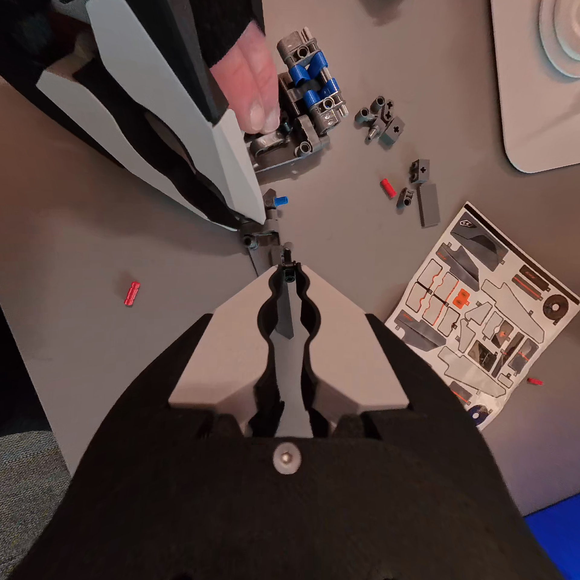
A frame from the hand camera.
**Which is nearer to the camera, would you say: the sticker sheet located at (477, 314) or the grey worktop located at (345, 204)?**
the grey worktop

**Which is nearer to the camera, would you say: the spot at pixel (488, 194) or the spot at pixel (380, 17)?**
the spot at pixel (380, 17)

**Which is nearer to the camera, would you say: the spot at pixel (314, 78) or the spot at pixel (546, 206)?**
the spot at pixel (314, 78)

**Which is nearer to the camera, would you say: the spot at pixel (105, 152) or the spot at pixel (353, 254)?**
the spot at pixel (105, 152)

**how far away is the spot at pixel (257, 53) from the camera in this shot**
10.3 centimetres

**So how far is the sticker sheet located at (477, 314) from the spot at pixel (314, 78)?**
22.5 centimetres

